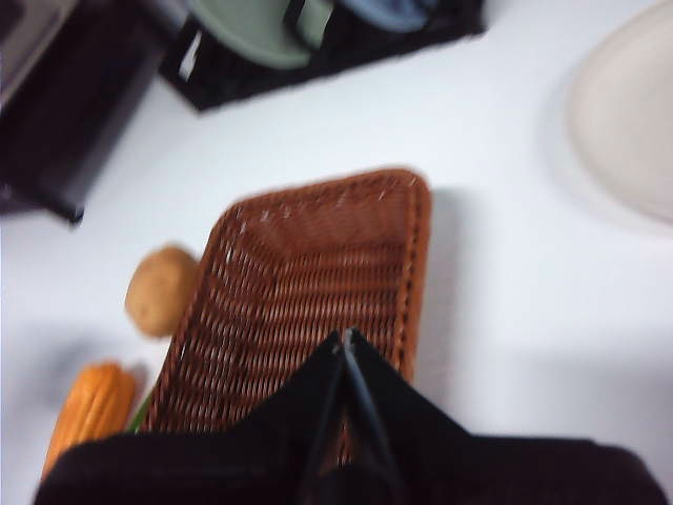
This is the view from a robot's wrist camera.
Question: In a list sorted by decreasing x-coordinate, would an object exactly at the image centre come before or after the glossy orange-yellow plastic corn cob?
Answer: Before

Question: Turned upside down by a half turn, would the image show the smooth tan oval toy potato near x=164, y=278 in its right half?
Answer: Yes

